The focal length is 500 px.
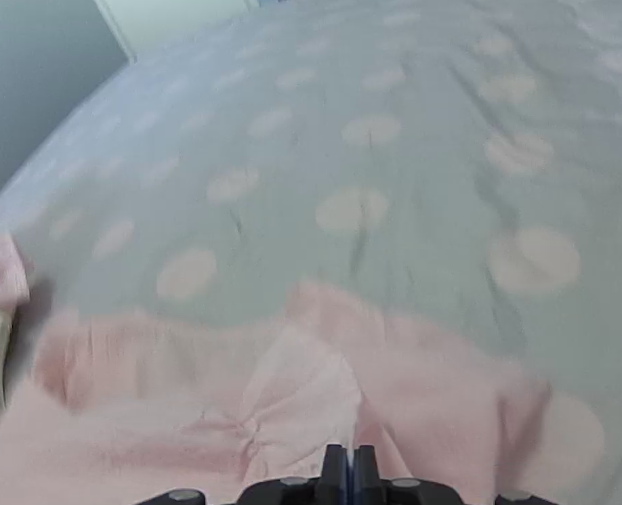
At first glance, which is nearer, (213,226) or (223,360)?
(223,360)

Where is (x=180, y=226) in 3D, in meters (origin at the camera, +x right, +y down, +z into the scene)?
(-0.154, -0.034, 0.590)

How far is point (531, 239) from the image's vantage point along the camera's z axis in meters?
0.374

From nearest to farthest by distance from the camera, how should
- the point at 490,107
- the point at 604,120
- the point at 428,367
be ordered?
the point at 428,367 < the point at 604,120 < the point at 490,107

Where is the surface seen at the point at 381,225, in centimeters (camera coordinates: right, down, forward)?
(6.2, -2.4, 45.2)

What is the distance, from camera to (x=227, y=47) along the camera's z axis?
1169 mm

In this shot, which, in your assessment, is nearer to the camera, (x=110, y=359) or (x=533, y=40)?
(x=110, y=359)

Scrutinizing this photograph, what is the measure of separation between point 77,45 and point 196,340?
8.214 feet

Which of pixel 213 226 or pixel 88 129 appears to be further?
pixel 88 129

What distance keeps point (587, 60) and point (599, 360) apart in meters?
0.467

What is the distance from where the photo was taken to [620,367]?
0.268 metres

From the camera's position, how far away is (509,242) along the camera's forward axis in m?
0.380

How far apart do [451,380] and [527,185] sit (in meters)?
0.235

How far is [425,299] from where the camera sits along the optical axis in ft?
1.210

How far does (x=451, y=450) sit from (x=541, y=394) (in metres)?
0.082

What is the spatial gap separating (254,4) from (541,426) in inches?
97.98

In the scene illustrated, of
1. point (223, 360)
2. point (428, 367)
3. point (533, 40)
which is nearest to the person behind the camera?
point (428, 367)

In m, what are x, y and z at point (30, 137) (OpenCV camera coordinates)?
(-1.298, -0.581, 2.071)

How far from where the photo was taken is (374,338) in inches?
12.70

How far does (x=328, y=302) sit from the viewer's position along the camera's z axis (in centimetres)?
35.9

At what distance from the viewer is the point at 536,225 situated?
0.382 meters

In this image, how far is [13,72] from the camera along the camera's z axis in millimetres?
1971

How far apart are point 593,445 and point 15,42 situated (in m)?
2.595
